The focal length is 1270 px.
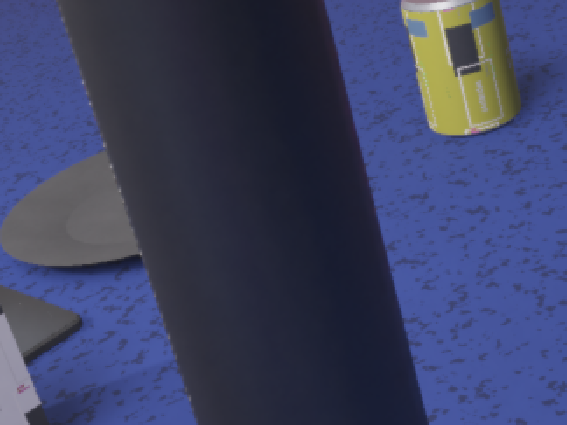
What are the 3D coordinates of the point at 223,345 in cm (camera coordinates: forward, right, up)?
(28.8, -1.4, -3.0)

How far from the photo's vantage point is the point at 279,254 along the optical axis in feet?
0.905

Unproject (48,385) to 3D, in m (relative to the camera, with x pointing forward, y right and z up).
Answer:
(0.798, -0.146, -0.107)

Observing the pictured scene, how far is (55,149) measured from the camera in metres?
1.194

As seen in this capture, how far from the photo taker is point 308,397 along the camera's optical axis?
0.955ft

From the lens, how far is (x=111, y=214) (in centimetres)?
100.7

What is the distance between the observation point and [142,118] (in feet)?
0.872

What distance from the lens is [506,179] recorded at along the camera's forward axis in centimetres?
88.3

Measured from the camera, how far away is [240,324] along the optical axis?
0.283 metres

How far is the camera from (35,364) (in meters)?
0.827

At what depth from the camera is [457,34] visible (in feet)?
3.031
